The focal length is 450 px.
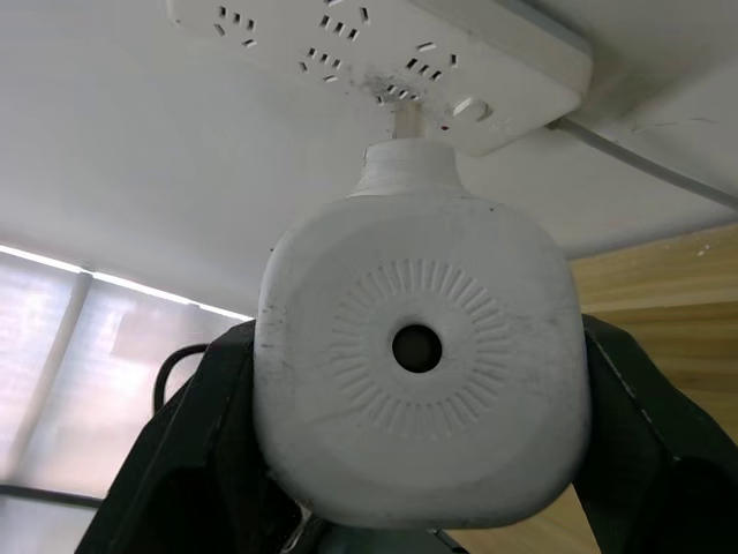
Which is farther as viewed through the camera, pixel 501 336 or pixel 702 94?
pixel 702 94

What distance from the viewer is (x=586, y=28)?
0.628 ft

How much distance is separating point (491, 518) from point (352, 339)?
0.035m

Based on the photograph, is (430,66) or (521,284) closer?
(521,284)

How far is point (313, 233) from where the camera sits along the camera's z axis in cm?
7.6

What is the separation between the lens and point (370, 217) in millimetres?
76

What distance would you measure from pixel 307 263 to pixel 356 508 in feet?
0.126

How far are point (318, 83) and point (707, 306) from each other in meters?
0.294

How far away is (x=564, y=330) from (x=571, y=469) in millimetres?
22

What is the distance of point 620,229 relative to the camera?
0.392 metres

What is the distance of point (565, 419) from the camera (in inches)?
2.81

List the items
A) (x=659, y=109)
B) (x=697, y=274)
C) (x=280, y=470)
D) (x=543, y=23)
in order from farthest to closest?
1. (x=697, y=274)
2. (x=659, y=109)
3. (x=543, y=23)
4. (x=280, y=470)

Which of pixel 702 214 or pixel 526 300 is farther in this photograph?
pixel 702 214

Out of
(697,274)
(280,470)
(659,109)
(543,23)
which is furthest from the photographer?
(697,274)

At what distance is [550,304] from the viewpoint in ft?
0.245

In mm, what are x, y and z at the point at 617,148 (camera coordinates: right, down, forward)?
(145, -74, 263)

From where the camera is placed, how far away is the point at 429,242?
7.5 centimetres

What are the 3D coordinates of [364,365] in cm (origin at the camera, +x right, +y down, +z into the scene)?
(-0.1, 1.5, 7.3)

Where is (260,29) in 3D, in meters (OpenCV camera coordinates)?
(-0.046, -0.105, 0.192)

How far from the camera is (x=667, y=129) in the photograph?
0.822ft

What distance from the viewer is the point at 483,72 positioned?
0.187 metres

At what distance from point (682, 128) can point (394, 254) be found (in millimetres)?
254

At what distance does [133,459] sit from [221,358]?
2.0cm
